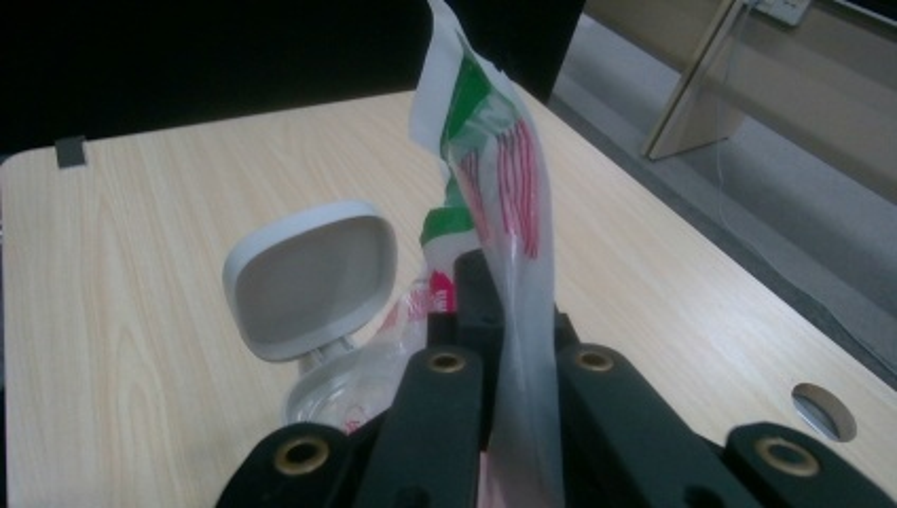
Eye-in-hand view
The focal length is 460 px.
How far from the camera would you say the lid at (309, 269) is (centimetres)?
about 19.0cm
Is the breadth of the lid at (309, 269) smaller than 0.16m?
yep
